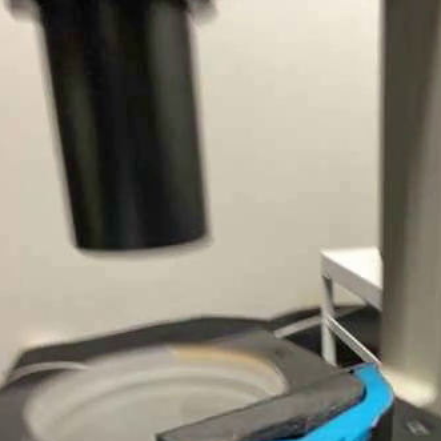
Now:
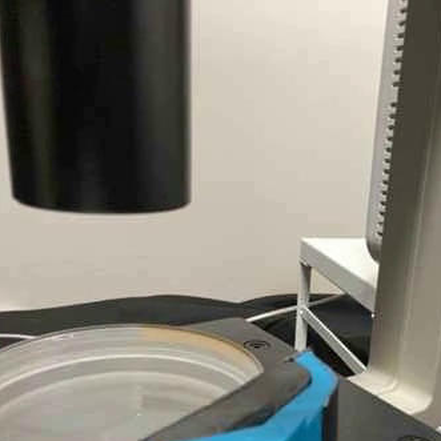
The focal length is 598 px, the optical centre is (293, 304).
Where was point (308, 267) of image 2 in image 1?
[330, 279]
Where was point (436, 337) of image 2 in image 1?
[433, 334]
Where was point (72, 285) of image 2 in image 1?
[111, 315]
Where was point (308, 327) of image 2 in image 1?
[335, 337]
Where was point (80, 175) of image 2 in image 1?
[124, 226]
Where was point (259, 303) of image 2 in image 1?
[288, 318]
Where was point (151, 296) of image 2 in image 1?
[185, 319]
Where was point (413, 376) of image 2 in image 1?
[417, 369]
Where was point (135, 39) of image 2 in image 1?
[158, 120]
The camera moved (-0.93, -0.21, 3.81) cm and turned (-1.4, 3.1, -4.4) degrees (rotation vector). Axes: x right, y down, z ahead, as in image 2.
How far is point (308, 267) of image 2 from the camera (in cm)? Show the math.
Match in image 1: (330, 279)
Lens distortion: small
Without the rotation = (330, 279) rotated by (1.4, -3.1, 4.4) degrees = (300, 266)
Shift in x = 300 − 308 = -8 px, too small to triangulate
Depth ≈ 67.1 cm
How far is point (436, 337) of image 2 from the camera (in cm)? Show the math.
Match in image 1: (433, 334)
Lens distortion: small
Without the rotation = (433, 334) rotated by (1.4, -3.1, 4.4) degrees = (397, 328)
Shift in x = 397 − 436 = -39 px
Pixels from centre = 397 − 293 = 104 px
Depth = (focal length × move right − pixels from centre × move ahead) / shift = (598 × (-0.93) − 104 × 3.81) / (-39) = (-556.14 − 396.24) / (-39) = -952.38 / (-39) = 24.4 cm
